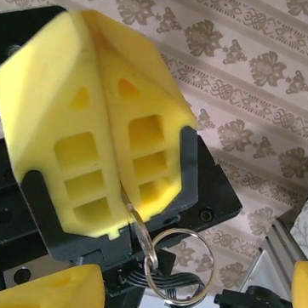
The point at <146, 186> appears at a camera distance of 4.2 inches.
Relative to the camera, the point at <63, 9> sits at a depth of 6.5 inches.
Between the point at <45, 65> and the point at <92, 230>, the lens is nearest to the point at <45, 65>.
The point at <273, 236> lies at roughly 25.7 inches from the camera.
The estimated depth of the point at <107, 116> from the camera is 3.3 inches.
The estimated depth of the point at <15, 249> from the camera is 5.4 inches.
